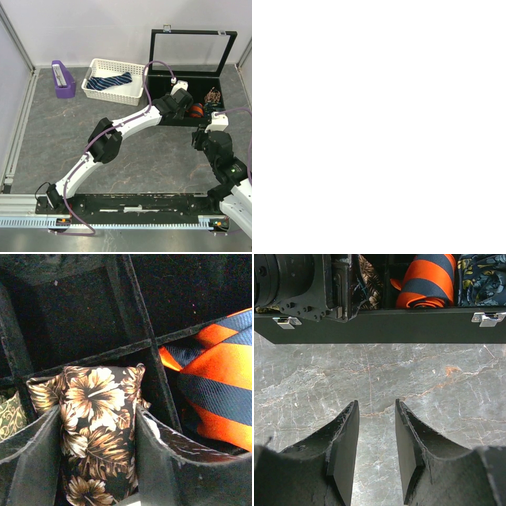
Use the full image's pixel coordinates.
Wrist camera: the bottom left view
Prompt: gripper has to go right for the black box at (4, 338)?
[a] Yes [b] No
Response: b

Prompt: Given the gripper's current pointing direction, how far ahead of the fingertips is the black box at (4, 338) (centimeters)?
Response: 2.2 centimeters

